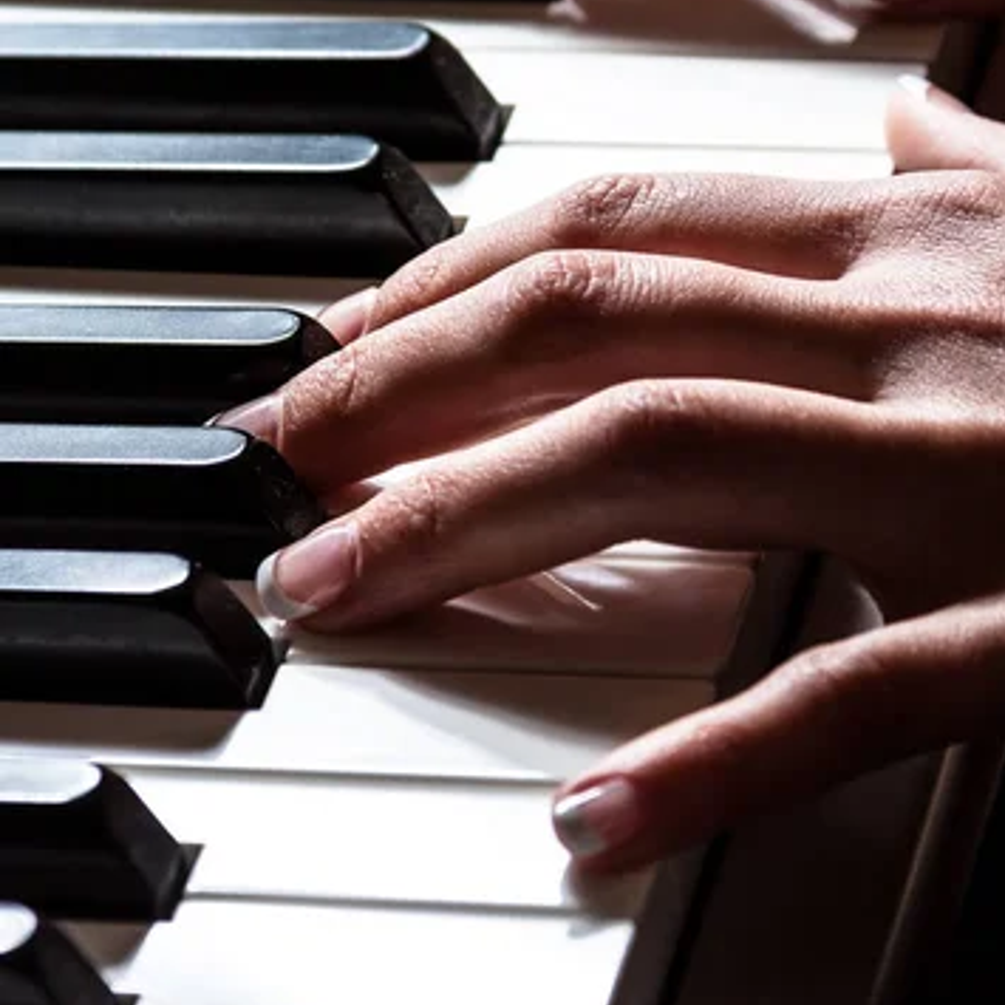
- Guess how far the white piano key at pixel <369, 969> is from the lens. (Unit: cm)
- About 42.6 cm.
